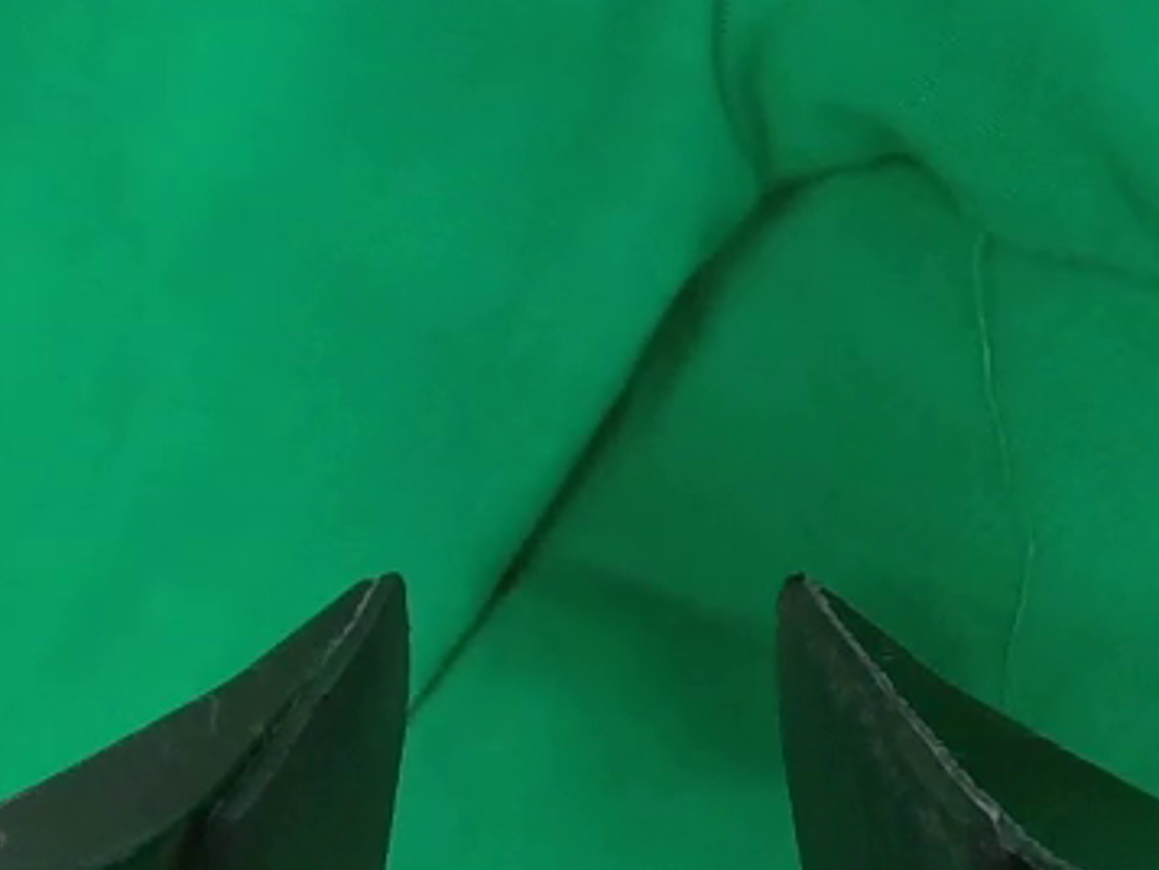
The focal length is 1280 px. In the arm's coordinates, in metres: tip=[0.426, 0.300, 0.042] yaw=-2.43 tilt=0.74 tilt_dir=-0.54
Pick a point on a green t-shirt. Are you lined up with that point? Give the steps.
Green t-shirt: pixel (592, 144)
Going straight down, the gripper lands at: (630, 565)
Offset right in the image ≈ -0.004 m
Offset up in the image ≈ 0.054 m
Image right, in the arm's axes = (cos(yaw), sin(yaw)) = (cos(-2.43), sin(-2.43)) = (-0.757, -0.653)
Image up, in the arm's axes = (-sin(yaw), cos(yaw)) = (0.653, -0.757)
Move = offset right × image right + offset up × image up = -0.004 × (-0.757, -0.653) + 0.054 × (0.653, -0.757) = (0.038, -0.038) m
New position = tip + move = (0.426, 0.300) + (0.038, -0.038) = (0.464, 0.262) m
Length of the move = √(0.038² + (-0.038)²) = 0.054 m
Lined up (within 0.02 m)? 0.054 ≥ 0.02, so no
